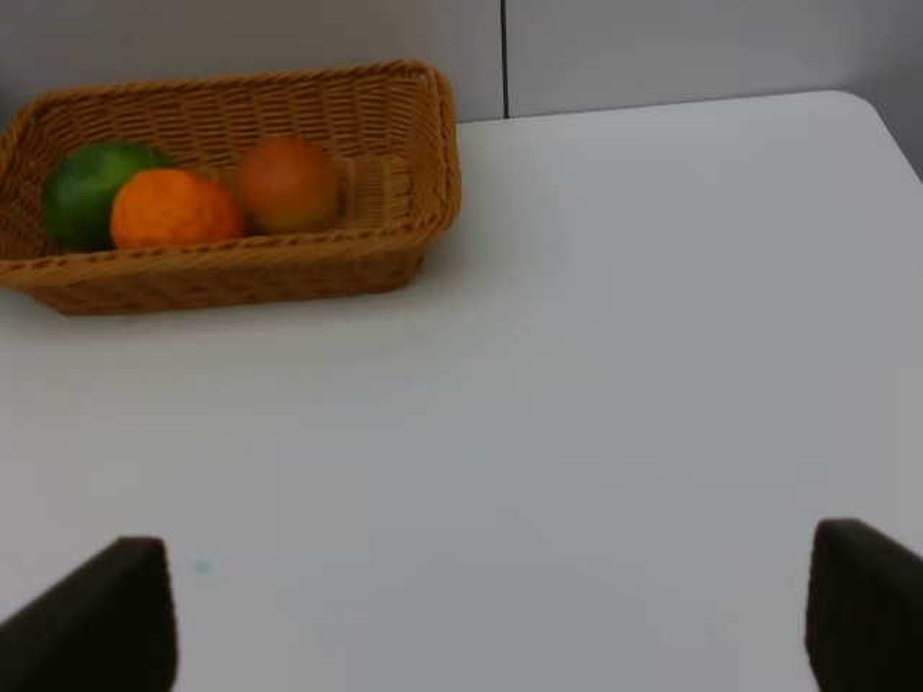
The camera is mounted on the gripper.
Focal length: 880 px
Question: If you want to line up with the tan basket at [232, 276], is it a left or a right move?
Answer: Left.

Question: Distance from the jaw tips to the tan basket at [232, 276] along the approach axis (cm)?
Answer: Approx. 38.7 cm.

